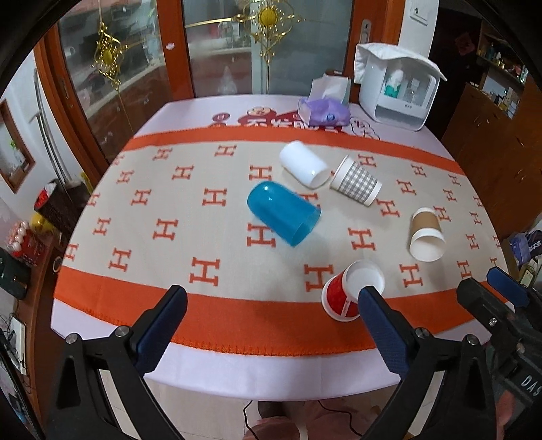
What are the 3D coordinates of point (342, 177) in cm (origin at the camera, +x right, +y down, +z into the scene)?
(12.6, -9.1, 34.1)

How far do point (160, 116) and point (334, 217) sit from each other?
0.67 metres

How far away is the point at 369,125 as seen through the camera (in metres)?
0.56

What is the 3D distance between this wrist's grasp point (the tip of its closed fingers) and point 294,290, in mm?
164

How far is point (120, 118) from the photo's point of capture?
1.02 m

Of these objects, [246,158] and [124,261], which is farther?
[246,158]

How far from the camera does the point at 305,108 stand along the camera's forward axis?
50.6 cm

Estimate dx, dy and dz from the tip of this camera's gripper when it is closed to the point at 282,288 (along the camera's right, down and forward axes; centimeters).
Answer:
(1.7, 4.8, 15.4)

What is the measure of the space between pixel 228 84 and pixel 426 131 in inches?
32.79

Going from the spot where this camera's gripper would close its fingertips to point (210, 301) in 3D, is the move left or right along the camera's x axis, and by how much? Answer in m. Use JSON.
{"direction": "left", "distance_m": 0.083}

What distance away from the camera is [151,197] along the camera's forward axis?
37.3cm

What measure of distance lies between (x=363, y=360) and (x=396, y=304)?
103 mm

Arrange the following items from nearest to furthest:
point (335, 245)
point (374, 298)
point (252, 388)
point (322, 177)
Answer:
point (374, 298)
point (252, 388)
point (335, 245)
point (322, 177)

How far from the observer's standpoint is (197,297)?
0.27m

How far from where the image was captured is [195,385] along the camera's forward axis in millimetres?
204

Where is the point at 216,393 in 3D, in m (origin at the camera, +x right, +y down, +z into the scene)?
(-0.069, 0.210, 0.201)

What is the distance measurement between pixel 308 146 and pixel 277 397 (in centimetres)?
49.8

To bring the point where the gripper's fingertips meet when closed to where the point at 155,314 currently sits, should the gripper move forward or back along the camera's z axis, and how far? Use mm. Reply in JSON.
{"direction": "back", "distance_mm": 51}

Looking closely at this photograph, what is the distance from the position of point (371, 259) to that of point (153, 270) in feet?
1.15

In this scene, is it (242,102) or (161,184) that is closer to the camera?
(161,184)

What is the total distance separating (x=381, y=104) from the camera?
20.08 inches

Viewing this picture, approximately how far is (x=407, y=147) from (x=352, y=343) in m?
0.58

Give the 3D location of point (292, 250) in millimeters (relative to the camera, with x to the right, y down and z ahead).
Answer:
(34, 32, 317)

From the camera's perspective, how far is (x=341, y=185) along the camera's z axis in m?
0.35

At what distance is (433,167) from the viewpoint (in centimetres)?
46.4

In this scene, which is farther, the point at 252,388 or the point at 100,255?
the point at 100,255

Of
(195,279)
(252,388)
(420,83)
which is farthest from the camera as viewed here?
(420,83)
